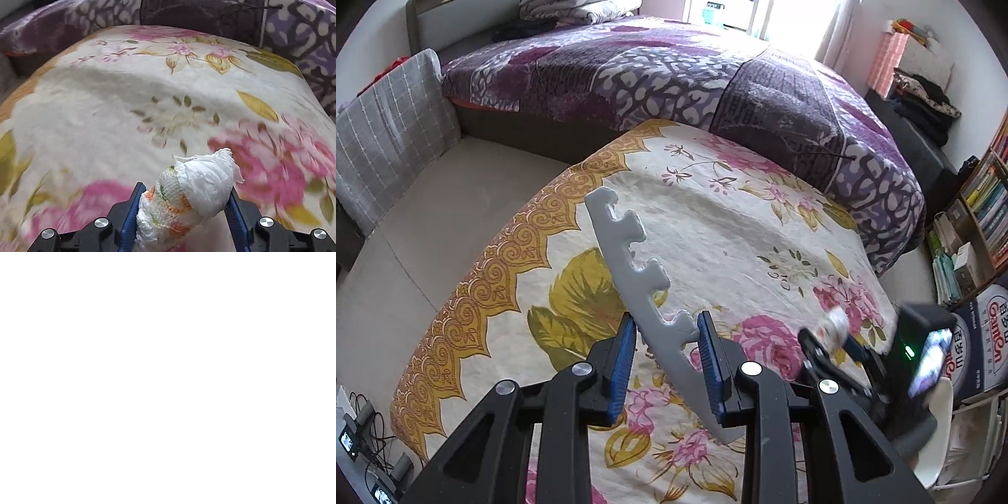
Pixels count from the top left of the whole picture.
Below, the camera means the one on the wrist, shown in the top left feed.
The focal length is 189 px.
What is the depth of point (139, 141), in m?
0.167
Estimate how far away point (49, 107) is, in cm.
20.6
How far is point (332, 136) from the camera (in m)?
0.179
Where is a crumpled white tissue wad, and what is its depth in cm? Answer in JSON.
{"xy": [185, 204], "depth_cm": 8.8}
